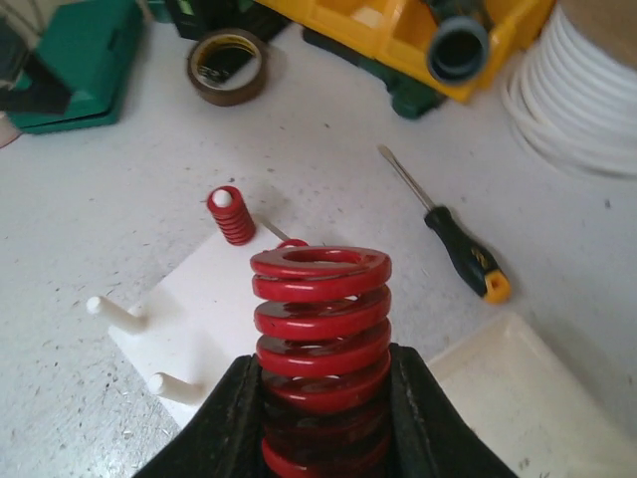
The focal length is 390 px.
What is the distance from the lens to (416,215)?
363mm

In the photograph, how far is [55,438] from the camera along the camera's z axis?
29.4 centimetres

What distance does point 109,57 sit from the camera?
47.6 centimetres

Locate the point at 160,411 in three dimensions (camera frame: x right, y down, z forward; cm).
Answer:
(-12.1, 13.7, 30.1)

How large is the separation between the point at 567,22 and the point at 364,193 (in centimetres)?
22.0

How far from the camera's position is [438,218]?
33.7cm

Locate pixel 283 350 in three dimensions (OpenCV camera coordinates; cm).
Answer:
(-0.7, 2.4, 8.3)

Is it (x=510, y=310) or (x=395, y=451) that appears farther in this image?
(x=510, y=310)

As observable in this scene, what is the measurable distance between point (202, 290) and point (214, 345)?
5.2 centimetres

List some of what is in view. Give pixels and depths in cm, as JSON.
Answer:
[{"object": "screwdriver", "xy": [453, 244], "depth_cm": 32.2}, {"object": "white peg plate", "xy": [214, 303], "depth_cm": 32.7}, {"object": "tape roll", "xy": [227, 66], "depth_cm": 48.8}, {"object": "large spring", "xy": [319, 329], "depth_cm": 7.9}]

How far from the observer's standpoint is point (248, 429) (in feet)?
0.230

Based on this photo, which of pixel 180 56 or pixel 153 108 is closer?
pixel 153 108

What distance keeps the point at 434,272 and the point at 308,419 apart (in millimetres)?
274

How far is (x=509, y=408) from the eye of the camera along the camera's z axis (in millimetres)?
272

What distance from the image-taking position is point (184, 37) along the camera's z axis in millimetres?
545

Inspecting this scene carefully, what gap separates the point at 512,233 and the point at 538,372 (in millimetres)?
120

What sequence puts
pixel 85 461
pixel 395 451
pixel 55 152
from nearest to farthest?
pixel 395 451, pixel 85 461, pixel 55 152

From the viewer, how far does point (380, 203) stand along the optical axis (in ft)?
1.227
